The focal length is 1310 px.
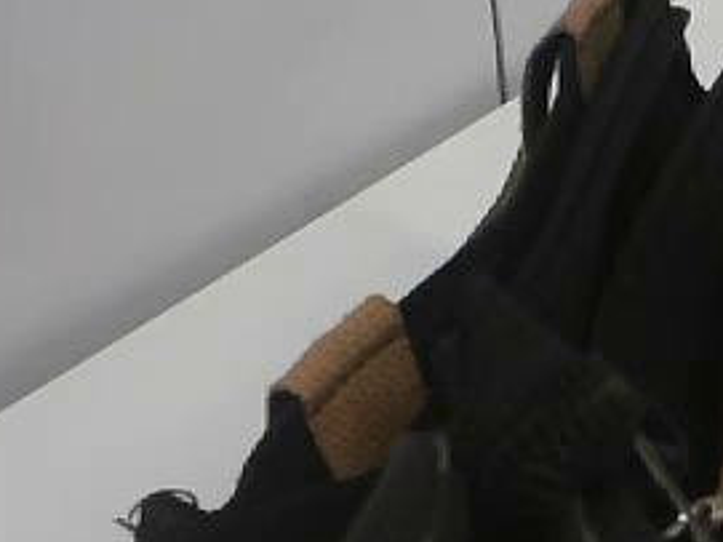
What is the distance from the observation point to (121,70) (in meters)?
0.477

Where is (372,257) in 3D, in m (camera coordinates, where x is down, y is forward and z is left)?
(-0.005, 0.510, -0.004)

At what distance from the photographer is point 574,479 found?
10.5 centimetres

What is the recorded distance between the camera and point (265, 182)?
0.544 metres

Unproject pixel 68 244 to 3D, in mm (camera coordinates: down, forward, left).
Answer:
(-10, 500, 108)

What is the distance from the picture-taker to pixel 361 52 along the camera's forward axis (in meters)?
0.543

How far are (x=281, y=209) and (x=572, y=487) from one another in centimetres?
45.6

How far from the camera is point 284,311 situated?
1.612ft

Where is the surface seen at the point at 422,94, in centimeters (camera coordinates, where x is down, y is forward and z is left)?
(-7.8, 57.6, -2.7)

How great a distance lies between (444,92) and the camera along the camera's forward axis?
23.02 inches

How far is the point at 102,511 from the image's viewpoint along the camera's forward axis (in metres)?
0.429

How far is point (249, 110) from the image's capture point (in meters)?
0.522

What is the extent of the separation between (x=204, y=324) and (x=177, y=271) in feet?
0.168

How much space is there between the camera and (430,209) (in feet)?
1.733
